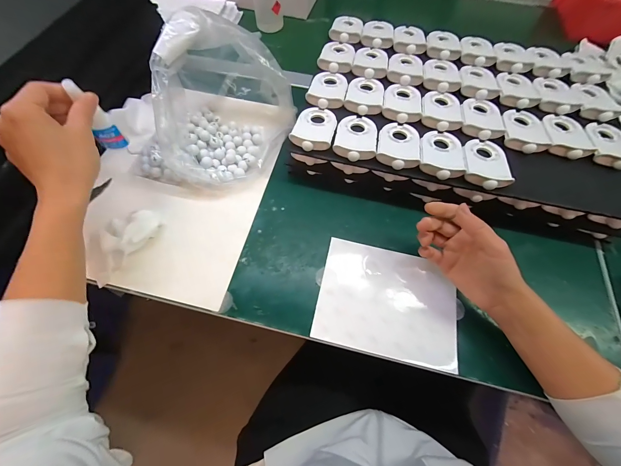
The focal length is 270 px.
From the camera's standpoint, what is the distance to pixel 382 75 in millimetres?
454

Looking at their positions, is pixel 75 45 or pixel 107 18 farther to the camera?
pixel 107 18

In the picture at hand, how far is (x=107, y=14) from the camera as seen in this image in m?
0.411

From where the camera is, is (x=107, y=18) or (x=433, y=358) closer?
(x=433, y=358)

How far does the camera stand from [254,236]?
0.389 m

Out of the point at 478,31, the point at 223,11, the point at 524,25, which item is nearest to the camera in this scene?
the point at 223,11

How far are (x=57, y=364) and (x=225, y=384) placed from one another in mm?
1228

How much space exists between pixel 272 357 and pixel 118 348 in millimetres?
657

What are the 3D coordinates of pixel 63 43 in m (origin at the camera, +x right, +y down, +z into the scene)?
(-0.330, -0.253, 0.360)

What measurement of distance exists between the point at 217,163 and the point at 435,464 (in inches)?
20.85

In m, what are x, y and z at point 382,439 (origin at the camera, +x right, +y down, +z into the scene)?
(0.100, 0.289, 0.377)

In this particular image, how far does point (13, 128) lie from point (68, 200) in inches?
2.89

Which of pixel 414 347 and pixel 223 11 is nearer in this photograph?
pixel 414 347

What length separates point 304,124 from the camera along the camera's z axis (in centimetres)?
39.2

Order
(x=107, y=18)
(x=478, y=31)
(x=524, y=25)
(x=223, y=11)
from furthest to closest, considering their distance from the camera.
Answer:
(x=478, y=31) → (x=524, y=25) → (x=223, y=11) → (x=107, y=18)

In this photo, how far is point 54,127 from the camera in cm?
26.1

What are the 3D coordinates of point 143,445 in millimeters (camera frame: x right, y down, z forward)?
(-675, 856, 1087)

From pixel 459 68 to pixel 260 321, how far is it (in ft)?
1.741

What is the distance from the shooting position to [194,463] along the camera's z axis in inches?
45.11

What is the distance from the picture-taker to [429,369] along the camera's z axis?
12.20 inches

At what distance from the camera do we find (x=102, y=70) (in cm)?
41.3

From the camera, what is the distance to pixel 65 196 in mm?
258

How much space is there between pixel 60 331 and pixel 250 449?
0.341 metres
